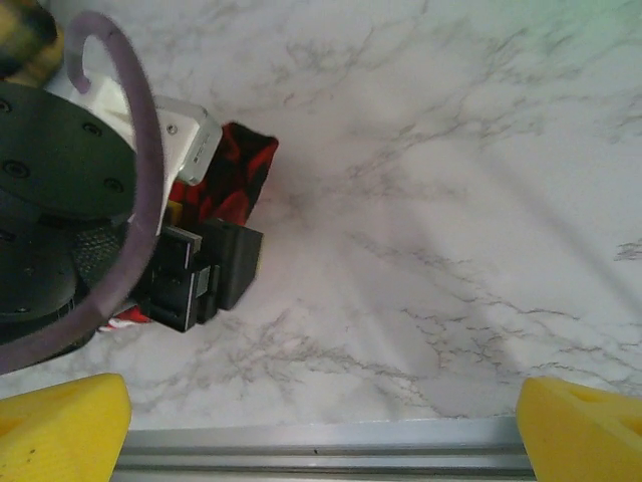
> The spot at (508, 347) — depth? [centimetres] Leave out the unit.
28.5
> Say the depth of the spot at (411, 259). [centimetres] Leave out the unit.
32.4
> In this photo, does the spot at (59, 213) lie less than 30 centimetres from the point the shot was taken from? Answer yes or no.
yes
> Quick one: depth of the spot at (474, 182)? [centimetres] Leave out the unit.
31.5
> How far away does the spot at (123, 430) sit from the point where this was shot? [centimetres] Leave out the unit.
9.4
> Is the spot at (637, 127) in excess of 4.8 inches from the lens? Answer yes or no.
yes
